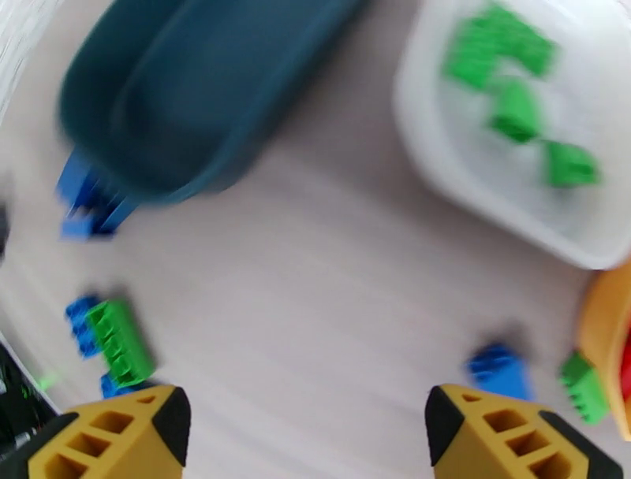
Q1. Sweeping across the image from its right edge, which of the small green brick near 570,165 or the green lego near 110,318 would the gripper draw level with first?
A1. the small green brick

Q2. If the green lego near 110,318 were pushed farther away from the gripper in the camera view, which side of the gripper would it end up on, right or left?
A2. left

